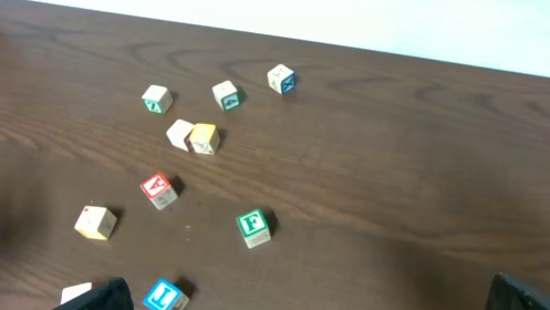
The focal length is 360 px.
Input: Would moving the green block at pixel <252, 223> leftward in the camera view bring it horizontally closer to the cream-faced wooden cube at pixel <95, 224>?
Output: yes
Input: Relative to the gripper in the camera image, which side does the green block at pixel <252, 223> occupy, left or right?
Output: left
Input: Is there more horizontal room between the cream-faced wooden cube at pixel <95, 224> and the right edge of the photo than between it and the left edge?
Output: yes
